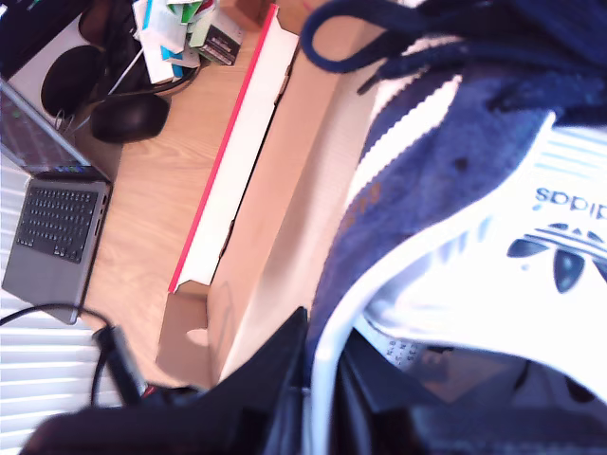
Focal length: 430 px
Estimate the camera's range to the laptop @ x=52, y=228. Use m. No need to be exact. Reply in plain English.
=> The distance from the camera to the laptop @ x=52, y=228 is 0.76 m.
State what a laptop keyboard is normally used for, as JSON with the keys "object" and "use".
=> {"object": "laptop keyboard", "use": "typing text and entering commands"}
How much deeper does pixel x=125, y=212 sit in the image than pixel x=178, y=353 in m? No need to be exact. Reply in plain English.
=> In this image, pixel x=125, y=212 is behind pixel x=178, y=353 by roughly 0.30 m.
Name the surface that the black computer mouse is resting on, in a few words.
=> A light wooden surface
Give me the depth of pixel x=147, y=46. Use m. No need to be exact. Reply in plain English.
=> Pixel x=147, y=46 sits 0.60 m from the camera.
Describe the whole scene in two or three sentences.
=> A cluttered wooden surface is seen at a tilted angle, with a laptop, a black mouse and some small boxes or packets on the left. On the right, a white and navy drawstring bag with a printed logo lies against an open cardboard box. Dark, blurry gripper parts show along the bottom edge.
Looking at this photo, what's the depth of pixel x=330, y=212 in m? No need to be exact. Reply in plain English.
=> The range from the camera to pixel x=330, y=212 is 0.31 m.
